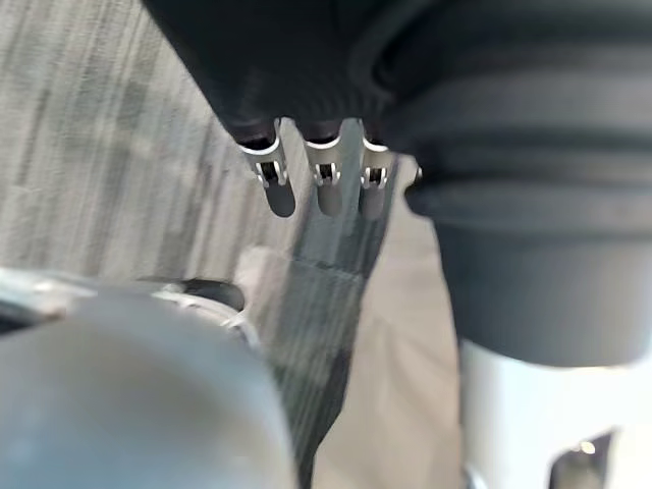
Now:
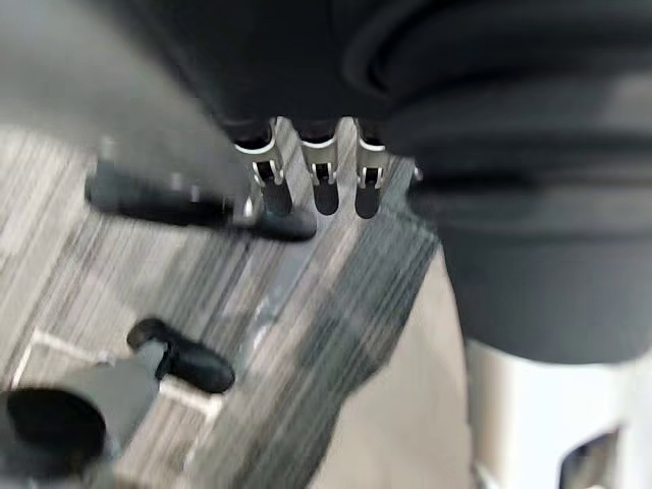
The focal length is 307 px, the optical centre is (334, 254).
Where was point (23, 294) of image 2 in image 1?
out of view
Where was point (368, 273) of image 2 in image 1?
[302, 319]
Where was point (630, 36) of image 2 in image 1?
on the gripper
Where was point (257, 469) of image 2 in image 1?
out of view
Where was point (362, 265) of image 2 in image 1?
[295, 313]
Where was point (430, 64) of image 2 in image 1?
on the gripper
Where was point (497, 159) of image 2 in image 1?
on the gripper
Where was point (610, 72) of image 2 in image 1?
on the gripper
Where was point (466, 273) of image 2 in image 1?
on the gripper
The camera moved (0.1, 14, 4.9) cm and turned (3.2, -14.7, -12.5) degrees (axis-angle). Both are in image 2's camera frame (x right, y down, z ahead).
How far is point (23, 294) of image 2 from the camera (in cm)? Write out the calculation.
Same point in image 1: out of view, so can't triangulate
Depth by eye ~ 59.1 cm
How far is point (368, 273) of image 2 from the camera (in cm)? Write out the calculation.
Same point in image 1: (302, 319)
Lens distortion: small
With the camera's turn undone = (302, 319) rotated by (-3.2, 14.7, 12.5) degrees = (365, 337)
Disparity in y = 337 - 273 = 64 px
Pixels from centre = 337 - 254 = 83 px
Depth = (focal length * move down - pixels from centre * move ahead) / disparity = (307 * 14 - 83 * 4.9) / 64 = (4298 - 406.7) / 64 = 3891.3 / 64 = 60.8 cm
